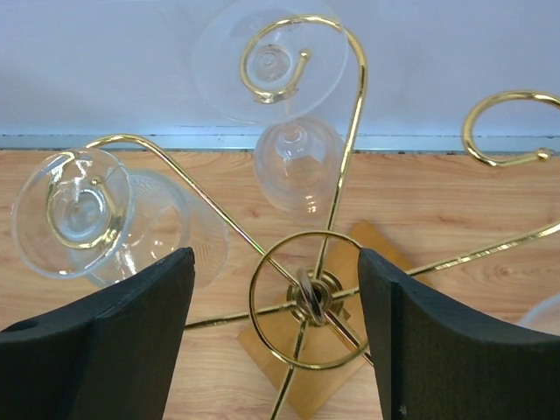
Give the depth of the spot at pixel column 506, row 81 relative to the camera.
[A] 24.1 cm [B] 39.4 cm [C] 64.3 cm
[B] 39.4 cm
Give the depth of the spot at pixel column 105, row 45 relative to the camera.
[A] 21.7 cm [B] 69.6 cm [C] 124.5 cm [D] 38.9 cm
[D] 38.9 cm
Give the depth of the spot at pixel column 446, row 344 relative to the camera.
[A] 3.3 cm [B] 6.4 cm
[B] 6.4 cm
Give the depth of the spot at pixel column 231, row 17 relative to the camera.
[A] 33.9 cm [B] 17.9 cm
[A] 33.9 cm
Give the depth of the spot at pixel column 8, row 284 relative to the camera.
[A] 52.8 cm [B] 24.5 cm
[A] 52.8 cm
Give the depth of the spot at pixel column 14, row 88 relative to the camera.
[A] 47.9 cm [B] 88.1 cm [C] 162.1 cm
[A] 47.9 cm
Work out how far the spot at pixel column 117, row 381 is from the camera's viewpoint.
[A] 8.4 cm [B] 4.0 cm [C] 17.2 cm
[A] 8.4 cm
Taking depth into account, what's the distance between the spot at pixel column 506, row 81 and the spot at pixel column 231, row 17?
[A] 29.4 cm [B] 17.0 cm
[A] 29.4 cm
